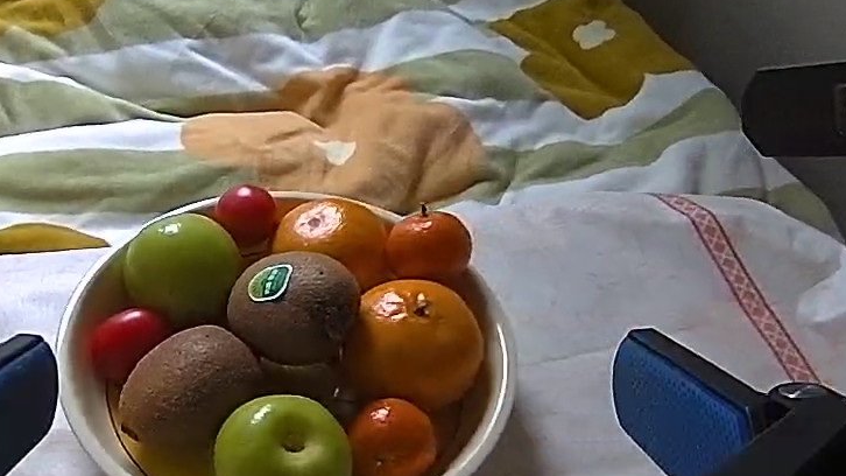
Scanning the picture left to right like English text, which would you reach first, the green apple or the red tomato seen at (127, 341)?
the red tomato

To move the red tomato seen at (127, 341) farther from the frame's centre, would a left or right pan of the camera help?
right

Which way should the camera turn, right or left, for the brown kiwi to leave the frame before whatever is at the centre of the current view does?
right

